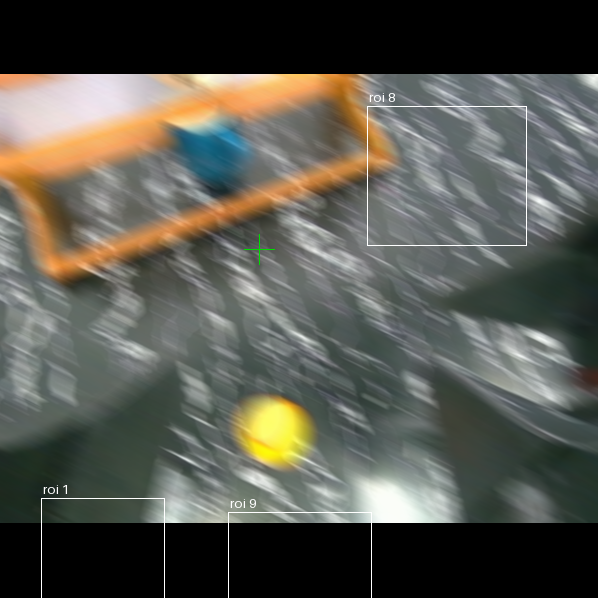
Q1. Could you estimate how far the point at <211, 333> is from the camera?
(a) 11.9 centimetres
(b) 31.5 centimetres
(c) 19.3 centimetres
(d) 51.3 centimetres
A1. (d) 51.3 centimetres

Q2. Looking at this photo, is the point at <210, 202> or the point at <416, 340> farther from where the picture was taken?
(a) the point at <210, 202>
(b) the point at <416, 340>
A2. (a) the point at <210, 202>

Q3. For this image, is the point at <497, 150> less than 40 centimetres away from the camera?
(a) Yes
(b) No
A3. (b) No

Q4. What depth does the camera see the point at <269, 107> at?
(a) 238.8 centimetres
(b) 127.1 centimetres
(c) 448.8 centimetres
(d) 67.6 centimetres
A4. (d) 67.6 centimetres

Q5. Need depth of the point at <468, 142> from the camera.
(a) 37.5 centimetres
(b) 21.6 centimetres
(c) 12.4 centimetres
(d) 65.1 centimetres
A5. (d) 65.1 centimetres

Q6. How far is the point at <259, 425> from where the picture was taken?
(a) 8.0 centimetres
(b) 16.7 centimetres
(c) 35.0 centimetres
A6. (c) 35.0 centimetres

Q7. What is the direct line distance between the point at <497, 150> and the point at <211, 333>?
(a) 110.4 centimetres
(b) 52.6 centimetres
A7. (b) 52.6 centimetres

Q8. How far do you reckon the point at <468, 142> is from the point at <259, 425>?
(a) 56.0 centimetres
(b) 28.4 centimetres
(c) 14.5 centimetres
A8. (a) 56.0 centimetres

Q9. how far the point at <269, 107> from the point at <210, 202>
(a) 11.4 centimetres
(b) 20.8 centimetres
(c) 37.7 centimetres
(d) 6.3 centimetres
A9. (b) 20.8 centimetres

